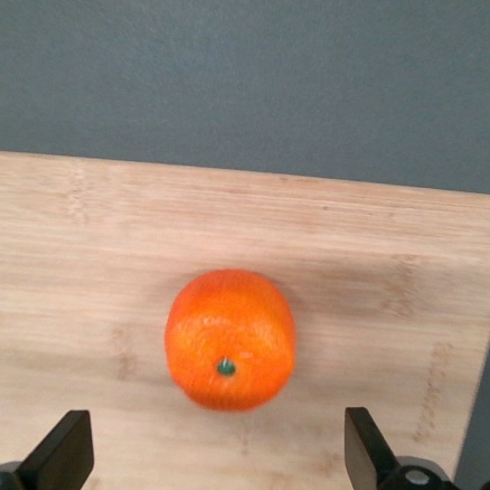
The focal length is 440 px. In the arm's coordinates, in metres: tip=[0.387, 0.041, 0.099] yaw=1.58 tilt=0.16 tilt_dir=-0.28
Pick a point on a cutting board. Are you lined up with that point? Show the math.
Cutting board: at (63, 256)
Spot straight below the gripper: (228, 388)
Gap right in the picture ≈ -0.098 m
Gap up in the picture ≈ 0.052 m
Picture right, in the arm's axes = (cos(yaw), sin(yaw)) = (cos(1.58), sin(1.58)) = (-0.009, 1.000)
Picture up, in the arm's axes = (-sin(yaw), cos(yaw)) = (-1.000, -0.009)
Move = gap right * picture right + gap up * picture up = -0.098 * (-0.009, 1.000) + 0.052 * (-1.000, -0.009) = (-0.051, -0.098) m
New position = tip + move = (0.387, 0.041) + (-0.051, -0.098) = (0.336, -0.057) m
Length of the move = sqrt((-0.051)^2 + (-0.098)^2) = 0.110 m
Lined up (within 0.02 m)? 0.110 >= 0.02, so no
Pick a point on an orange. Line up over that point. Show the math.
Orange: at (229, 332)
Spot straight below the gripper: (228, 388)
Gap right in the picture ≈ 0.001 m
Gap up in the picture ≈ 0.028 m
Picture right, in the arm's axes = (cos(yaw), sin(yaw)) = (cos(1.58), sin(1.58)) = (-0.009, 1.000)
Picture up, in the arm's axes = (-sin(yaw), cos(yaw)) = (-1.000, -0.009)
Move = gap right * picture right + gap up * picture up = 0.001 * (-0.009, 1.000) + 0.028 * (-1.000, -0.009) = (-0.028, 0.001) m
New position = tip + move = (0.387, 0.041) + (-0.028, 0.001) = (0.359, 0.042) m
Length of the move = sqrt((-0.028)^2 + 0.001^2) = 0.028 m
Lined up before moving (within 0.02 m)? 0.028 >= 0.02, so no
